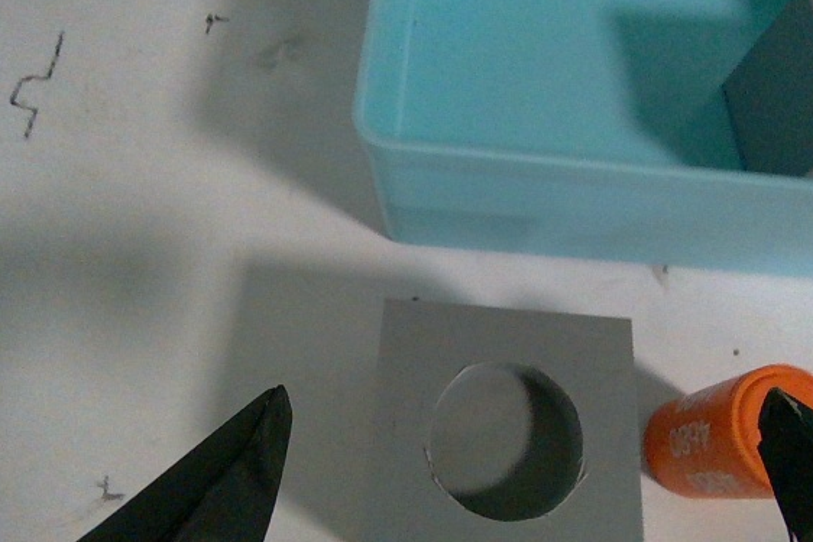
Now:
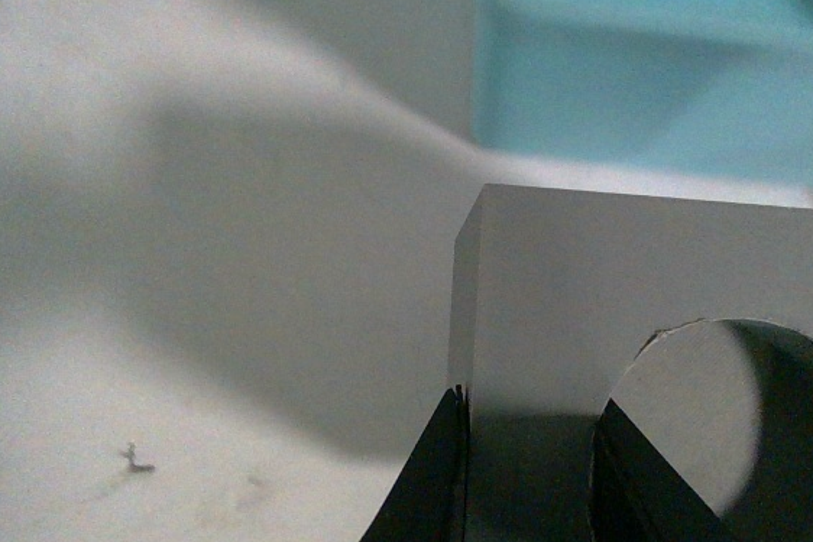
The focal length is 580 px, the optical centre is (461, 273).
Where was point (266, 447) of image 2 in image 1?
hidden
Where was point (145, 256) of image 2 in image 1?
[131, 330]
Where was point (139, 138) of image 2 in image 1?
[133, 240]
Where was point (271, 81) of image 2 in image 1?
[237, 197]
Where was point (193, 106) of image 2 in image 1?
[175, 216]
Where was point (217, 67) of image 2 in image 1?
[196, 187]
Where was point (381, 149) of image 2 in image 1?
[319, 246]
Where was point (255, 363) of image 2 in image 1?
[214, 411]
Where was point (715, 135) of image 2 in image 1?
[555, 229]
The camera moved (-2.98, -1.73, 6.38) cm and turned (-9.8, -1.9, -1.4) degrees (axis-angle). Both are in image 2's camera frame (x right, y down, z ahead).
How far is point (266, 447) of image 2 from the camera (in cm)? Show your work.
In image 1: hidden, so can't triangulate
Estimated depth ≈ 19.6 cm
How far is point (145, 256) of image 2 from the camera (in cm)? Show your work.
In image 1: (131, 330)
Lens distortion: small
Corrected for the turn = (131, 330) rotated by (9.8, 1.9, 1.4) degrees = (156, 223)
Disparity in y = 223 − 256 = -33 px
Pixels from centre = 223 − 273 = -50 px
Depth = (focal length × move down − pixels from centre × move ahead) ÷ disparity = (580 × (-1.73) − (-50) × 6.38) ÷ (-33) = (-1003.4 − (-319)) ÷ (-33) = -684.4 ÷ (-33) = 20.7 cm
